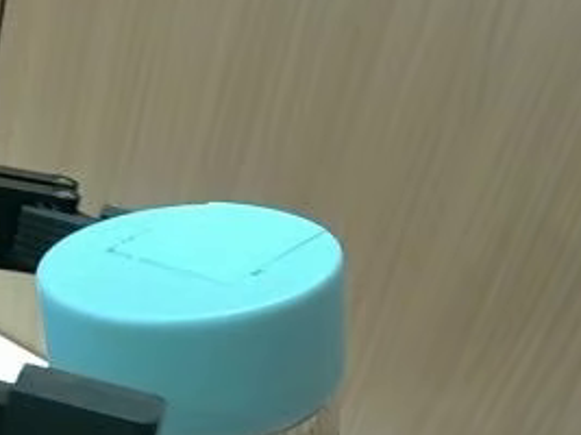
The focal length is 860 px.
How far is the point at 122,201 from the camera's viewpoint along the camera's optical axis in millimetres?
598

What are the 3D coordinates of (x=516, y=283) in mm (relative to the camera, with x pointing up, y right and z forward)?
(-38, 127, 502)

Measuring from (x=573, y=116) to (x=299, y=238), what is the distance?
0.38 metres

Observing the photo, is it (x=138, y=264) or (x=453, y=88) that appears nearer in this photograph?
(x=138, y=264)

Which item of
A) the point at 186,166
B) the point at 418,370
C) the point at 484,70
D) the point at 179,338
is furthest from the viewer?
the point at 186,166

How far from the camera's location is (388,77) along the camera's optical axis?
510mm

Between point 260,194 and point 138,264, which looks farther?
point 260,194

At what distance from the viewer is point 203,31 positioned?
1.807 feet

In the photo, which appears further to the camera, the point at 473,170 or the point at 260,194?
the point at 260,194

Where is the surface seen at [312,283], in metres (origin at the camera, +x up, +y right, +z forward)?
(-0.009, 0.003, 0.116)

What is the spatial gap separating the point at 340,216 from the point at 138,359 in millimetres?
433

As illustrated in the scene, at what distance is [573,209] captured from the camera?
1.587ft

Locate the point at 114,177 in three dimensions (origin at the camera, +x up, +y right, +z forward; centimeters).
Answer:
(2.8, -12.4, 59.7)

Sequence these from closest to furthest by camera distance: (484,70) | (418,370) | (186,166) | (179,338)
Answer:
(179,338), (484,70), (418,370), (186,166)

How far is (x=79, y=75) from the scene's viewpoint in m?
0.59

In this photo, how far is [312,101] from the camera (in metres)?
0.53

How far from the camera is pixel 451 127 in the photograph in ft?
1.64

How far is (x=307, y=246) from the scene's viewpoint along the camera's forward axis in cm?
12.7

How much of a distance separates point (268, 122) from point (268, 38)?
0.05m

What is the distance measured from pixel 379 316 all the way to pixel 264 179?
0.11 m

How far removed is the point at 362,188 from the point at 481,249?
7.8 cm

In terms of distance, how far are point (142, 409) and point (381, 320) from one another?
0.43 m

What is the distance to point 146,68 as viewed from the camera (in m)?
0.57
